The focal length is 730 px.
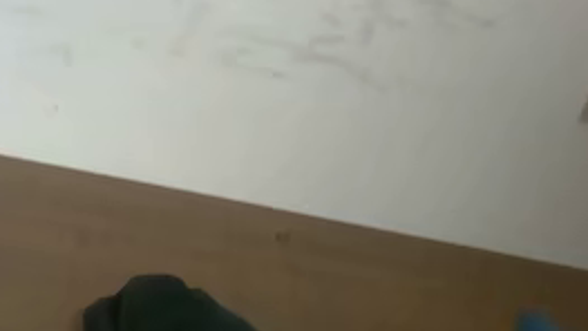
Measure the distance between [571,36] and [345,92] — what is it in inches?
6.91

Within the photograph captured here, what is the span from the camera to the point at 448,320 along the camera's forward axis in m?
0.55

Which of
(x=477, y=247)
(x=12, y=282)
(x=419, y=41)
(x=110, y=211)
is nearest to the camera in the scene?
(x=12, y=282)

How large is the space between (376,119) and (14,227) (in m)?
0.31

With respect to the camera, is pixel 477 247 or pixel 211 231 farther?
pixel 477 247

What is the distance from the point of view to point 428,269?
63.0cm

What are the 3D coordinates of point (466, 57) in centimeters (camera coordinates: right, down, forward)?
(13.0, -8.4, 63.7)

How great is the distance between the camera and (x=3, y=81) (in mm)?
581

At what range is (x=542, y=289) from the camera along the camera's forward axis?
0.66m

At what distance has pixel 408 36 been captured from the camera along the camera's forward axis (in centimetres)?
62.3

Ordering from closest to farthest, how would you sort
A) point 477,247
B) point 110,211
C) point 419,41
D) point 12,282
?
point 12,282 → point 110,211 → point 419,41 → point 477,247

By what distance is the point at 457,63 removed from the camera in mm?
638

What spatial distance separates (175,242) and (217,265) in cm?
3.8

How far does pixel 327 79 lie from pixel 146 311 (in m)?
0.31

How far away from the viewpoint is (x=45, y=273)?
1.465 ft

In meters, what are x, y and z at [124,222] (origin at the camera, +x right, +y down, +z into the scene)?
(-0.131, 0.043, 0.549)

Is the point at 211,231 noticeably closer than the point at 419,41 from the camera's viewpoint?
Yes

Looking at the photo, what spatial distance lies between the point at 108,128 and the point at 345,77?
19.9 cm

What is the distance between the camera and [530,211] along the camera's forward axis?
2.295 feet

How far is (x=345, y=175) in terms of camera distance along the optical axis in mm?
659

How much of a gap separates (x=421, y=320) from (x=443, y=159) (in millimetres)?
173

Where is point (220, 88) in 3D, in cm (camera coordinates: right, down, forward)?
(-6.3, -6.3, 61.2)

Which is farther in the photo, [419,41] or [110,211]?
[419,41]
